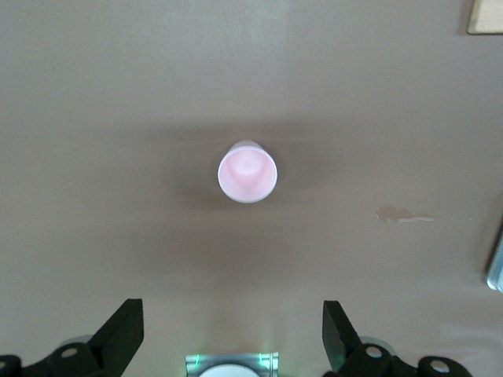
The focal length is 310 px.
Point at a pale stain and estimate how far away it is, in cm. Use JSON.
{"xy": [388, 214], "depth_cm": 52.6}
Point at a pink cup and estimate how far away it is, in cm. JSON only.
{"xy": [247, 169], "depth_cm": 47.3}
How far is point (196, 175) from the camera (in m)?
0.480
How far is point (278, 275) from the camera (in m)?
0.562
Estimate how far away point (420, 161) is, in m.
0.492
